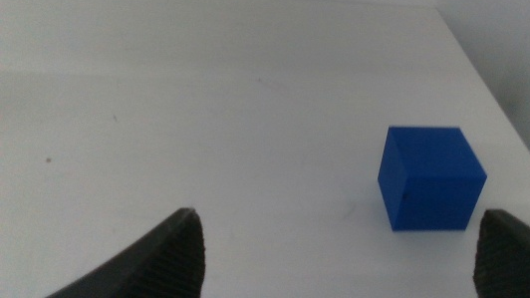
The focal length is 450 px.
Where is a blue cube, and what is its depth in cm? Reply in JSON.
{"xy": [432, 176], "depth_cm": 27.1}
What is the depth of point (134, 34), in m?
0.487
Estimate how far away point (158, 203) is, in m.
0.304
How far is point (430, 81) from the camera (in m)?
0.471
